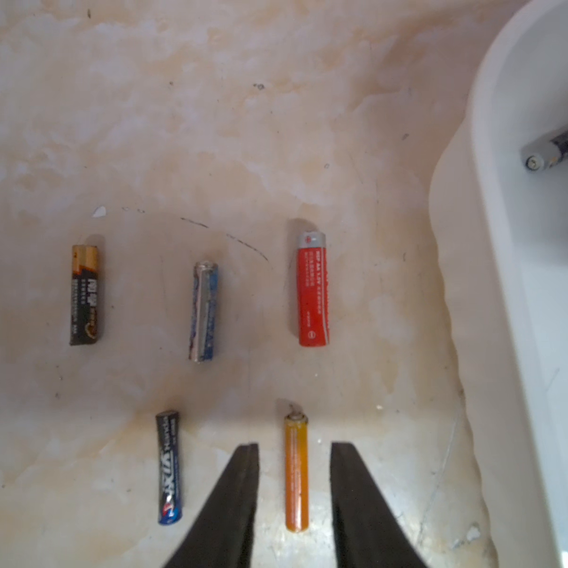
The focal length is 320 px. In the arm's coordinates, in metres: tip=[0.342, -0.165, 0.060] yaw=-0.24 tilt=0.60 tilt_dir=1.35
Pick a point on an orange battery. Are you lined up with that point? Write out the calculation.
Orange battery: pixel (295, 421)
Spot straight below the gripper: (291, 418)
Error right in the image ~ 0.002 m
Error up in the image ~ 0.000 m
Image right, in the arm's axes = (cos(yaw), sin(yaw)) = (cos(-0.24), sin(-0.24)) = (0.971, -0.238)
Image up, in the arm's axes = (-sin(yaw), cos(yaw)) = (0.238, 0.971)
Move = error right * image right + error up * image up = 0.002 * (0.971, -0.238) + 0.000 * (0.238, 0.971) = (0.002, 0.000) m
Goal = tip + move = (0.342, -0.165) + (0.002, 0.000) = (0.344, -0.165) m
Length of the move = sqrt(0.002**2 + 0.000**2) = 0.002 m
Lined up (within 0.02 m)? 0.002 < 0.02, so yes
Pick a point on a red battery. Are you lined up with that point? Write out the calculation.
Red battery: pixel (310, 253)
Spot straight below the gripper: (291, 418)
Error right in the image ~ 0.009 m
Error up in the image ~ 0.067 m
Image right, in the arm's axes = (cos(yaw), sin(yaw)) = (cos(-0.24), sin(-0.24)) = (0.971, -0.238)
Image up, in the arm's axes = (-sin(yaw), cos(yaw)) = (0.238, 0.971)
Move = error right * image right + error up * image up = 0.009 * (0.971, -0.238) + 0.067 * (0.238, 0.971) = (0.025, 0.063) m
Goal = tip + move = (0.342, -0.165) + (0.025, 0.063) = (0.367, -0.102) m
Length of the move = sqrt(0.025**2 + 0.063**2) = 0.068 m
Lined up (within 0.02 m)? 0.068 >= 0.02, so no
